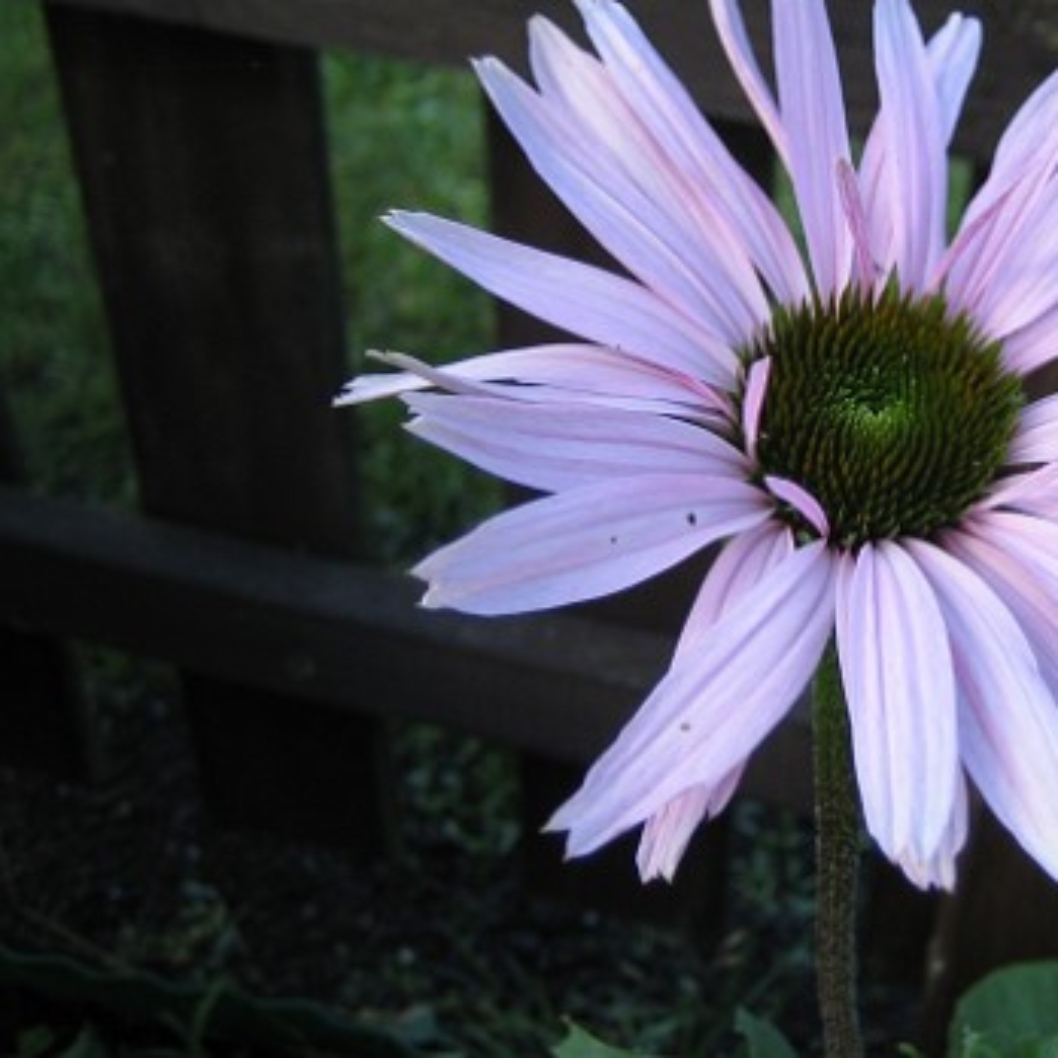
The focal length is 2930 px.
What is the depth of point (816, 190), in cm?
31.9
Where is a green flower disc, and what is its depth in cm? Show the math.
Location: (886, 411)
Edge pixels: (755, 348), (998, 469)
Size in pixels = sqrt((998 - 755)**2 + (469 - 348)**2) = 271 px
Actual size ~ 3.0 cm
Depth = focal length * actual size / size in pixels = 2930 * 3.0 / 271 = 32.4 cm
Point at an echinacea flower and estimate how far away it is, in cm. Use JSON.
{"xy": [883, 430], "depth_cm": 31.6}
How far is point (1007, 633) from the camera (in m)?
0.29
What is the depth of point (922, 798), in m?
0.28
